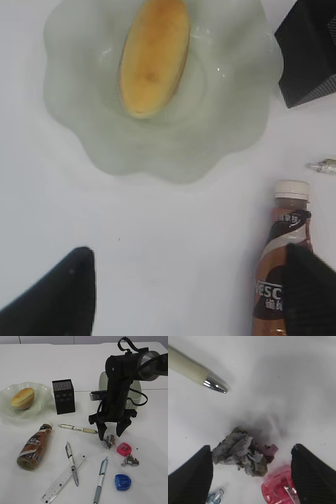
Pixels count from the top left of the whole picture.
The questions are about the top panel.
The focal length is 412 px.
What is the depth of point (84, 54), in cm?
39.9
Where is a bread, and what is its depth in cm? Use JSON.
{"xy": [154, 53], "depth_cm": 36.1}
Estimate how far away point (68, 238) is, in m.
0.404
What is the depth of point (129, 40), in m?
0.369
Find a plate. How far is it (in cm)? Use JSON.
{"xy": [81, 89], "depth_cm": 39.6}
